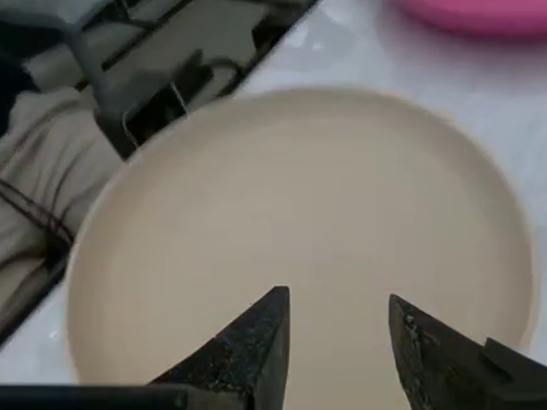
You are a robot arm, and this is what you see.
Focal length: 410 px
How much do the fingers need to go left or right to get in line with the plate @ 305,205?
Left: 0.4cm
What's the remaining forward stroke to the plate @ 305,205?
12.5cm
